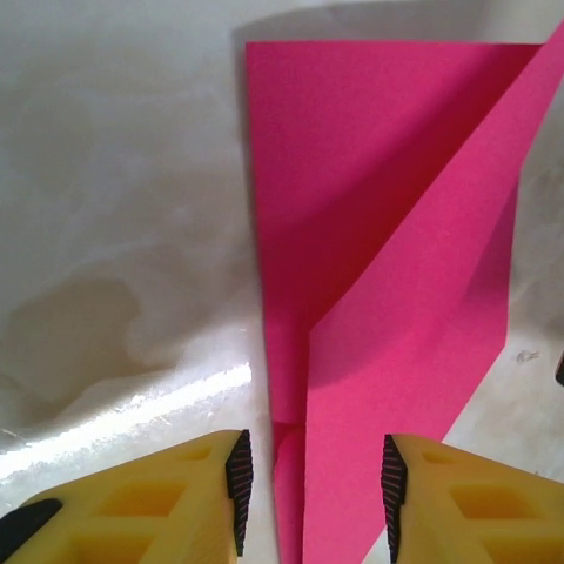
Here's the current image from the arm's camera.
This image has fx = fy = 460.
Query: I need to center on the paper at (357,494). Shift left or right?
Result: right
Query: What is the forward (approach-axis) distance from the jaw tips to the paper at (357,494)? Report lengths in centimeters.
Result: About 3.4 cm along the axis.
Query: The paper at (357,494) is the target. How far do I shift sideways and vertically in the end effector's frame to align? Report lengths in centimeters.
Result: Move the gripper 1.3 cm to the right and 5.3 cm down.
